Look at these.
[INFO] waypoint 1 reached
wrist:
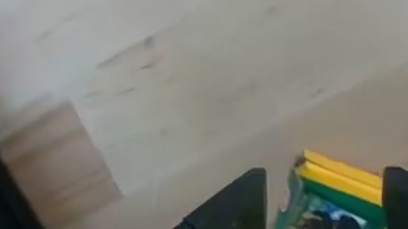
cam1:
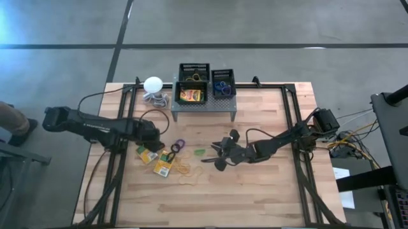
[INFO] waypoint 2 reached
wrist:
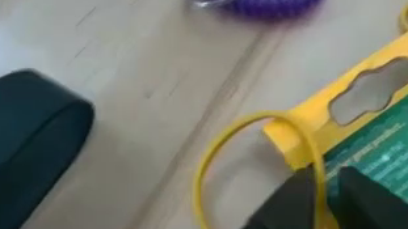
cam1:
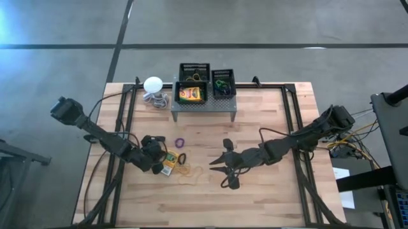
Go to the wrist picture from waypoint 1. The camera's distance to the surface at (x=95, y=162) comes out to 6.2 inches.
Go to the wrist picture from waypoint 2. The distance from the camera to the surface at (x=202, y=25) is 5.7 inches.
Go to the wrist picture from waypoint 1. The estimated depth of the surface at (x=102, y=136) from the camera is 6.1 inches.
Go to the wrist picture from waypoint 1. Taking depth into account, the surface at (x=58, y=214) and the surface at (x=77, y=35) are 2.5 inches apart.
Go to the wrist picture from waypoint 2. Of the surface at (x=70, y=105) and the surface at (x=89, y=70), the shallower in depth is the surface at (x=70, y=105).
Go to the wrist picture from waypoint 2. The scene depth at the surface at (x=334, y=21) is 5.6 inches.
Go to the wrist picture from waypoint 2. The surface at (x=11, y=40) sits 5.9 inches from the camera.
